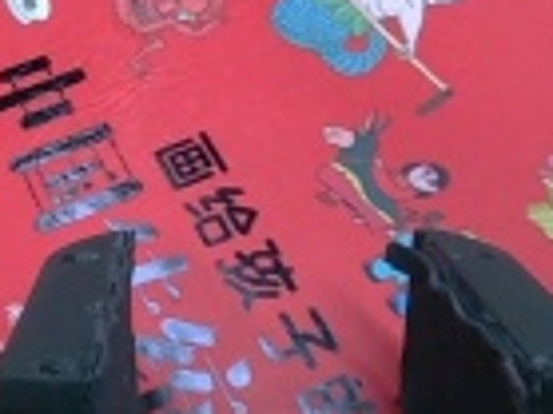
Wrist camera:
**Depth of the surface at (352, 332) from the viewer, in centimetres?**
11.7

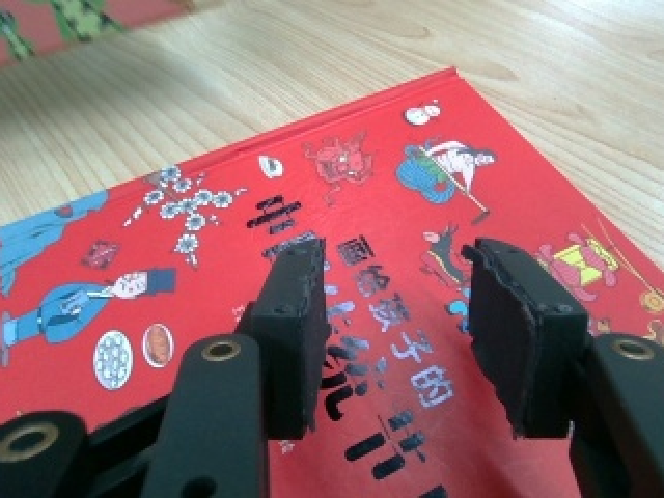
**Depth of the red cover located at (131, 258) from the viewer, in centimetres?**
14.3

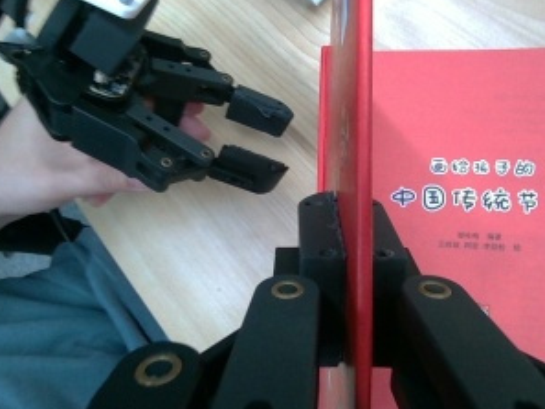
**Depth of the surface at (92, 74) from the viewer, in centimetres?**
20.2

